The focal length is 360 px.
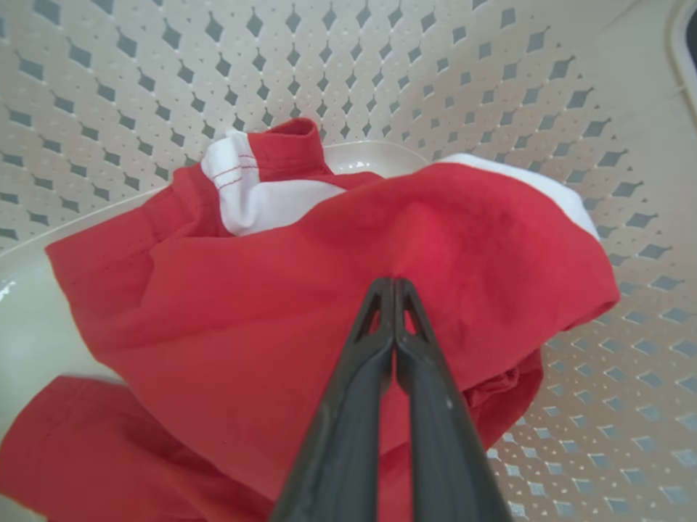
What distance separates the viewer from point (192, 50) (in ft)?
0.44

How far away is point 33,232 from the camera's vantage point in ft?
0.55

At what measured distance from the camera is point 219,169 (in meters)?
0.17

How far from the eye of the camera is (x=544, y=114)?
12.6 cm

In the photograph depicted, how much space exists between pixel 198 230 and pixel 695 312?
200mm

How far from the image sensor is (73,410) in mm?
153

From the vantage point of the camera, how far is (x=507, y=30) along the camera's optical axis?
0.396 ft

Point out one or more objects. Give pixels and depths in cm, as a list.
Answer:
- clothing (251, 311): 13.5 cm
- basket (142, 79): 13.6 cm

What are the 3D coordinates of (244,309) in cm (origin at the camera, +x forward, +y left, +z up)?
(13.5, 3.8, -1.8)

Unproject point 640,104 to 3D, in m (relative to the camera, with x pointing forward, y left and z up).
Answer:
(0.100, -0.092, 0.050)

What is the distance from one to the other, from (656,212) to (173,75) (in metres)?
0.18

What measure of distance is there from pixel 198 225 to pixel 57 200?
0.191ft

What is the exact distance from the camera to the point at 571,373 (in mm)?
142

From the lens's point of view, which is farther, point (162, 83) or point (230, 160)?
point (230, 160)

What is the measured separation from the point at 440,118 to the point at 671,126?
9.1cm

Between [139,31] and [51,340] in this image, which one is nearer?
[139,31]

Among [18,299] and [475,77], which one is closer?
[475,77]

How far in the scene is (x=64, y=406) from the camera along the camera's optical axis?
153mm
